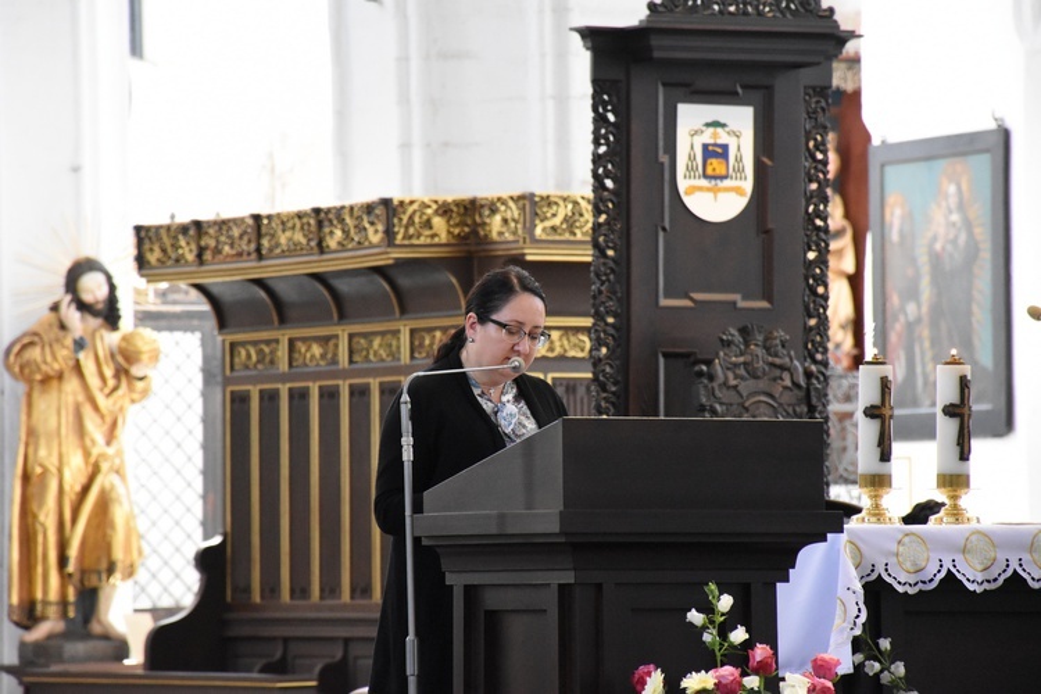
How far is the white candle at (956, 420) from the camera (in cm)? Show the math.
Edges: (953, 350), (953, 475)
True size ≈ 36.0 cm
Size in the image = 475 − 350 = 125 px
Focal length ≈ 4060 px
Distance = focal length × true size ÷ size in the image = 4060 × 36.0 ÷ 125 = 1169.3 cm
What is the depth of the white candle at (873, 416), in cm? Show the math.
Edges: (874, 359), (874, 475)
True size ≈ 33.3 cm
Size in the image = 475 − 359 = 116 px
Distance = focal length × true size ÷ size in the image = 4060 × 33.3 ÷ 116 = 1165.5 cm
